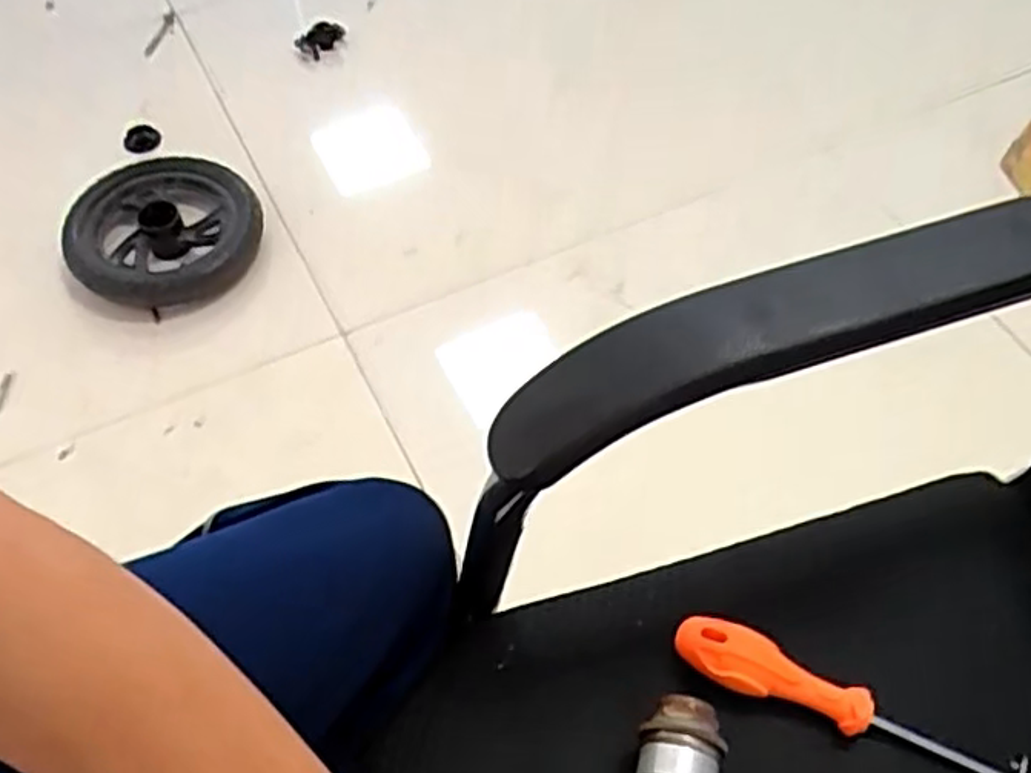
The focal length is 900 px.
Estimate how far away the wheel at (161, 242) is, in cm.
127.4
